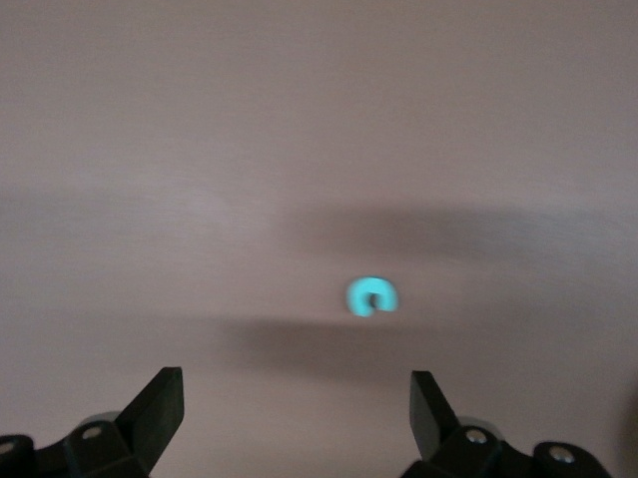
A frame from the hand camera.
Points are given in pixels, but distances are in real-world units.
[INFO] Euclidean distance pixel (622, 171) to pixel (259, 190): 21.8 cm
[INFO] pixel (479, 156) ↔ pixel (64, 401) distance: 29.6 cm
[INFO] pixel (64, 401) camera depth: 23.9 cm
